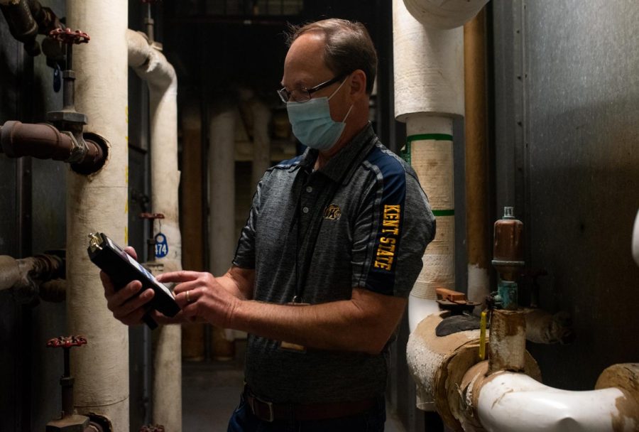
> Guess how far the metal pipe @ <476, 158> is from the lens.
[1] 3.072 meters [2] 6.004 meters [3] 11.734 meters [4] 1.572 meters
[1] 3.072 meters
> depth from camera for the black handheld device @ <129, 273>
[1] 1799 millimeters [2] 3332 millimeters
[1] 1799 millimeters
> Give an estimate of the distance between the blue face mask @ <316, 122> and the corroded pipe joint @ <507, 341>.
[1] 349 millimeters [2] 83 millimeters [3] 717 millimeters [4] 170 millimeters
[3] 717 millimeters
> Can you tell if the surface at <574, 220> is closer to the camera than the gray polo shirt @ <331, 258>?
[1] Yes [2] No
[2] No
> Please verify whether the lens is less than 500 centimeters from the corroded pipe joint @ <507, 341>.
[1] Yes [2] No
[1] Yes
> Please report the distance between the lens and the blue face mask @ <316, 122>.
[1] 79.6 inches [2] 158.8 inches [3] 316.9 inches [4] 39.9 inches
[1] 79.6 inches
